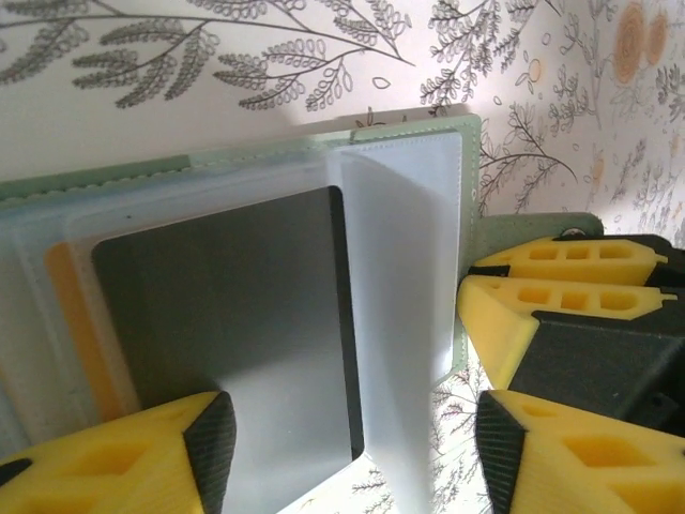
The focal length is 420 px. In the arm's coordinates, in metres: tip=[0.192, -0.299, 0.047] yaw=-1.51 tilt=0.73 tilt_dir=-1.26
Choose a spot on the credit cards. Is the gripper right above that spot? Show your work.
Credit cards: pixel (225, 321)
Going straight down, the gripper lands at: (285, 362)
Gap right in the image ≈ -0.016 m
Gap up in the image ≈ 0.017 m
Image right, in the arm's axes = (cos(yaw), sin(yaw)) = (cos(-1.51), sin(-1.51)) = (0.061, -0.998)
Image up, in the arm's axes = (-sin(yaw), cos(yaw)) = (0.998, 0.061)
Move = gap right × image right + gap up × image up = -0.016 × (0.061, -0.998) + 0.017 × (0.998, 0.061) = (0.016, 0.017) m
New position = tip + move = (0.192, -0.299) + (0.016, 0.017) = (0.208, -0.282) m
Length of the move = √(0.016² + 0.017²) = 0.023 m
Lined up (within 0.02 m)? 0.023 ≥ 0.02, so no
